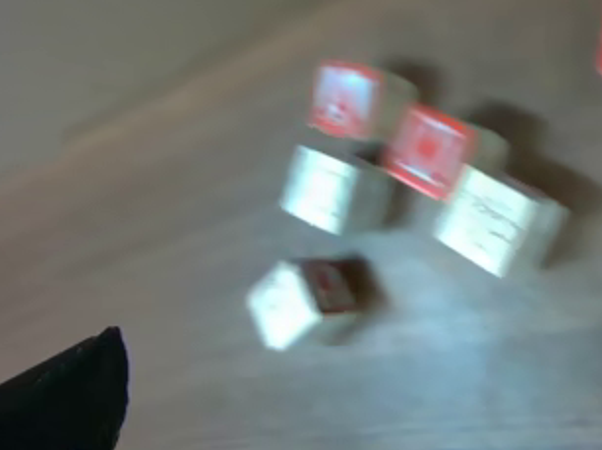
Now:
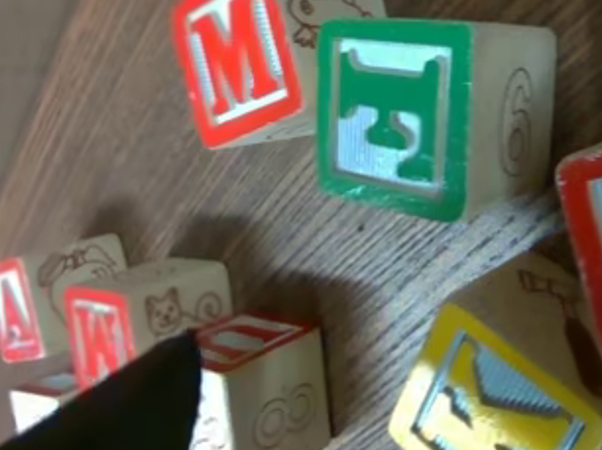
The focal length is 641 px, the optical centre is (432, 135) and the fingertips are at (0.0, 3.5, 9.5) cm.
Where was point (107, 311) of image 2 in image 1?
[455, 135]
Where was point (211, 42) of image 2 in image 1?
out of view
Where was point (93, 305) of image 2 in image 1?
[440, 126]
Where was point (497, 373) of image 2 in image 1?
out of view
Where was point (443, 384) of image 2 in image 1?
out of view
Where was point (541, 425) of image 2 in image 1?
out of view
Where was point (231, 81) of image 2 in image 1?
out of view
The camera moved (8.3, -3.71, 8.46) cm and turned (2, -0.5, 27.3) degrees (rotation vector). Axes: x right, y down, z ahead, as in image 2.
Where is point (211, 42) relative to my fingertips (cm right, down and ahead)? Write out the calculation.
Match in image 1: out of view, so can't triangulate
Estimated depth ≈ 12.3 cm
Right of the camera = (x − centre x) × depth / focal length = (211 − 432) × 12.3 / 641 = -4.2 cm
Down from the camera = (y − centre y) × depth / focal length = (42 − 135) × 12.3 / 641 = -1.8 cm
From the fingertips = (right, down, depth) − fingertips = (-4.2, -1.8, 12.3) − (0.0, 3.5, 9.5) = (-4.2, -5.3, 2.8) cm
Between the fingers? no
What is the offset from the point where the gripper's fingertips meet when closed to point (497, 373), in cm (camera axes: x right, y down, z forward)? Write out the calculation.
Match in image 1: out of view, so can't triangulate
Estimated depth ≈ 9.3 cm
Right of the camera = (x − centre x) × depth / focal length = (497 − 432) × 9.3 / 641 = 0.9 cm
Down from the camera = (y − centre y) × depth / focal length = (373 − 135) × 9.3 / 641 = 3.5 cm
From the fingertips = (right, down, depth) − fingertips = (0.9, 3.5, 9.3) − (0.0, 3.5, 9.5) = (0.9, 0.0, -0.2) cm
Between the fingers? yes
